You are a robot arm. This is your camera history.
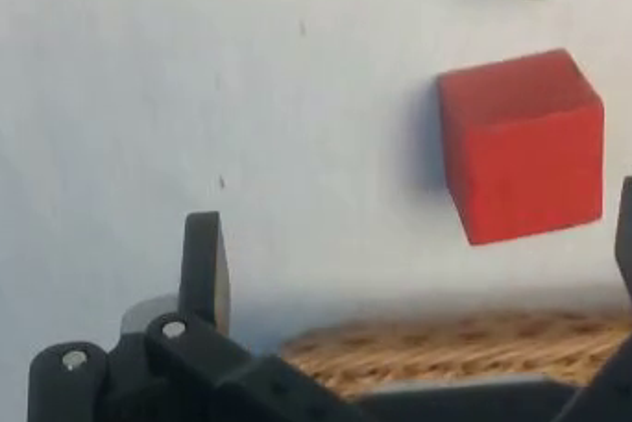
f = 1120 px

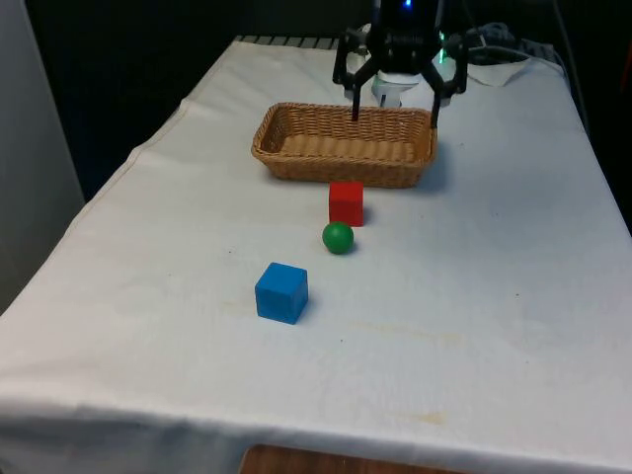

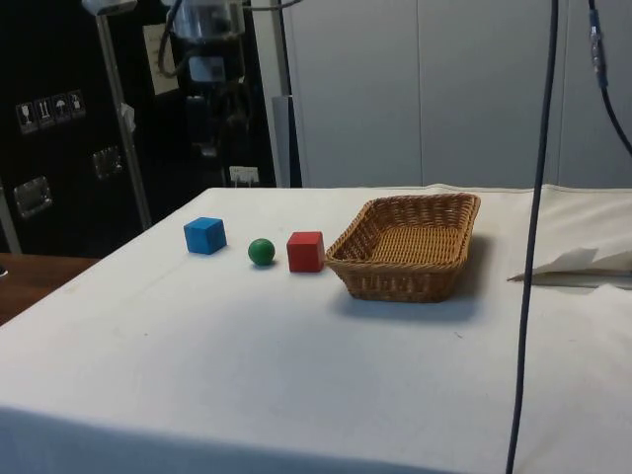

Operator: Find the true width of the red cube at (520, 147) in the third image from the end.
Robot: 2.4 inches
